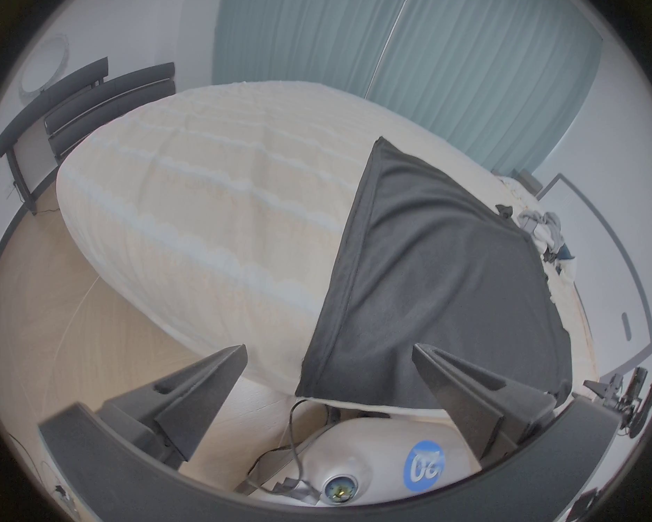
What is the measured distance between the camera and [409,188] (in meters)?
0.238

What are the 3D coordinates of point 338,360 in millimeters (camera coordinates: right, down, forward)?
(8, 63, 106)

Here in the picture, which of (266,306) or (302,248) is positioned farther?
(302,248)

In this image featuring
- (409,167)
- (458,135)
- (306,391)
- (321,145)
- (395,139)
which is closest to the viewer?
(306,391)

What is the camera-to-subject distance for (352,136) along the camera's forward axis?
31.6 centimetres

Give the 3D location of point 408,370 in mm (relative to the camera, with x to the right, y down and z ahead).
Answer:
(59, 78, 111)

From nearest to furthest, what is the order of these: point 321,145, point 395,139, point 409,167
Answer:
point 321,145 → point 409,167 → point 395,139

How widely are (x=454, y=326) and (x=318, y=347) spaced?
0.121m

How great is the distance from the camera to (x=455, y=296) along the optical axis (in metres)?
0.151

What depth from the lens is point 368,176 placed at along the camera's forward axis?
22.1 cm

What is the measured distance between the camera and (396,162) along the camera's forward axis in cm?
27.9

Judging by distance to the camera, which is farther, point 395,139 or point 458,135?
point 458,135

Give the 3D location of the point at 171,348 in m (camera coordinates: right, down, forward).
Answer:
(-0.429, 0.242, 0.378)

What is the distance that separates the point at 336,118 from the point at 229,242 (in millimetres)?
423

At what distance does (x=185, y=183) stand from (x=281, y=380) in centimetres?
19.1

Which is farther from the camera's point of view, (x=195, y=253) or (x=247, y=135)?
(x=247, y=135)

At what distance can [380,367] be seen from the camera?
10.8 cm

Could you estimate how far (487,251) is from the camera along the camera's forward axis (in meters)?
0.224

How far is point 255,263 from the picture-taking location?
12.3 cm

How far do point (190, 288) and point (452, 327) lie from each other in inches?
8.24

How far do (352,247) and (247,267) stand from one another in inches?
3.32

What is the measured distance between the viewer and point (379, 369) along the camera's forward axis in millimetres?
108

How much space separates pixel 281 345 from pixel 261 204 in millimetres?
116
